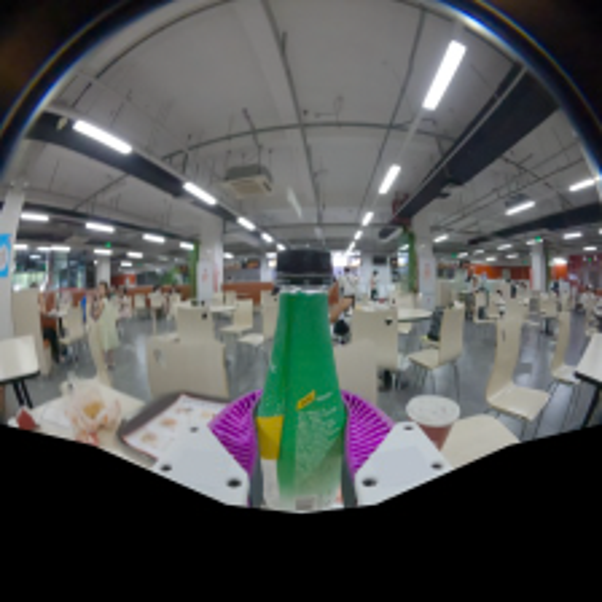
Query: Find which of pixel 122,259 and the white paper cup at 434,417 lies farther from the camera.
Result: Pixel 122,259.
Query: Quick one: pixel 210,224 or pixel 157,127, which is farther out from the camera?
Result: Pixel 210,224.
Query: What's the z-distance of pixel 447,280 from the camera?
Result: About 5.67 m.
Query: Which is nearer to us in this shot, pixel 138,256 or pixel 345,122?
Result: Pixel 345,122.
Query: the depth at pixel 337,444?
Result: About 0.10 m.
